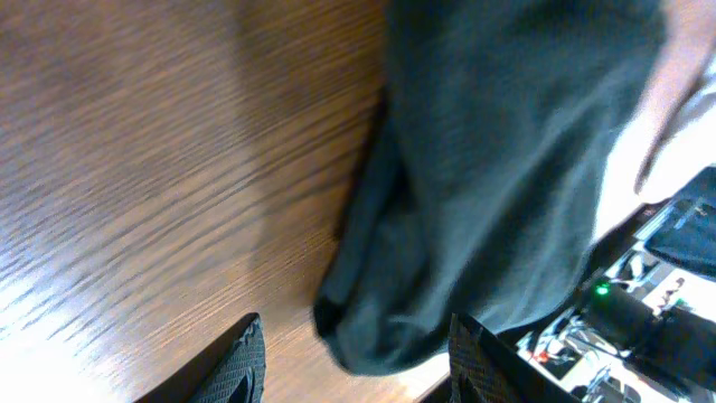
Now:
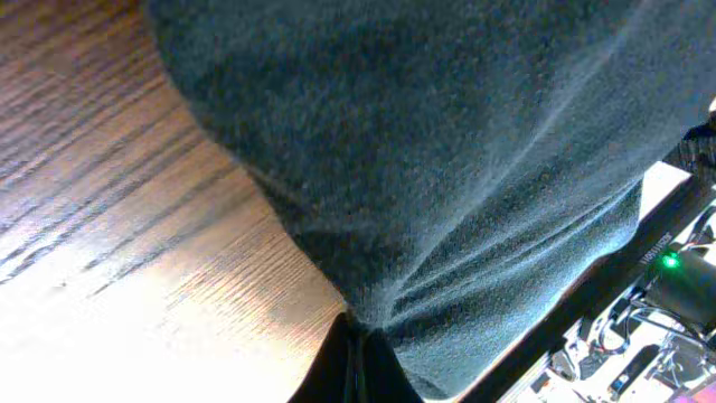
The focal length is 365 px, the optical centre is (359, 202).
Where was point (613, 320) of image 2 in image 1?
[556, 336]
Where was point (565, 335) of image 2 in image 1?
[519, 343]
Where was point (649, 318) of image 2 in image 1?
[583, 337]
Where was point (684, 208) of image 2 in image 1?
[622, 247]
